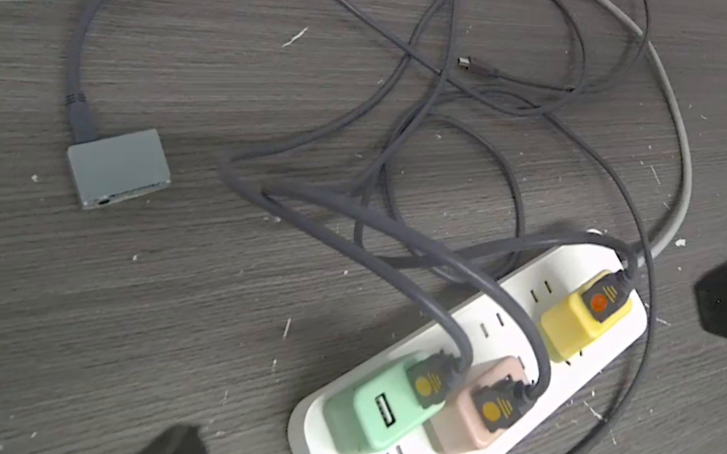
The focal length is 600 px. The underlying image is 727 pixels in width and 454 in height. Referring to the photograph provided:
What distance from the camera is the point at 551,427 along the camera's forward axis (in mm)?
372

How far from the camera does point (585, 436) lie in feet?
1.245

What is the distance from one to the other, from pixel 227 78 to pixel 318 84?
0.055 metres

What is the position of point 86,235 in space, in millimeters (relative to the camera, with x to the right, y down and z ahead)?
(-126, 0, 320)

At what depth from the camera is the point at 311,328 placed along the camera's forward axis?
1.123 ft

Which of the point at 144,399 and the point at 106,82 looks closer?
the point at 144,399

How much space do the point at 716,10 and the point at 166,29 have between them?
0.581 metres

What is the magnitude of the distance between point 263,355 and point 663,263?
30.6 cm

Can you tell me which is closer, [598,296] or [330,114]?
[598,296]

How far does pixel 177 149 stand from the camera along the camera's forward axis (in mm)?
346

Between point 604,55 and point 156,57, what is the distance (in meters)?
0.366

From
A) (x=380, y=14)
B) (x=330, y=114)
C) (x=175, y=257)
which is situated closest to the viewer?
(x=175, y=257)

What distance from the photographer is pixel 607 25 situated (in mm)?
514

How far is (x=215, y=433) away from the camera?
315mm

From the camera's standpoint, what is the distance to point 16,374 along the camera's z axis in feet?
0.974

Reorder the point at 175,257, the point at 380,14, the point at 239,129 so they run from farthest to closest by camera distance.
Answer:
1. the point at 380,14
2. the point at 239,129
3. the point at 175,257

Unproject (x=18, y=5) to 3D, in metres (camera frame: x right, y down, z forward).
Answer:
(-0.175, -0.111, 0.340)

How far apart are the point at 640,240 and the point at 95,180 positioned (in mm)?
366

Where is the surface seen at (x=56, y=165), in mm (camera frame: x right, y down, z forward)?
(-144, -32, 325)

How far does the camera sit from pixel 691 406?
0.413 meters

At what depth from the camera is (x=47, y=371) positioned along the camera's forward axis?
30.0cm

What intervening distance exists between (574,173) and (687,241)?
12.0 cm

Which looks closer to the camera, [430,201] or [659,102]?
[430,201]
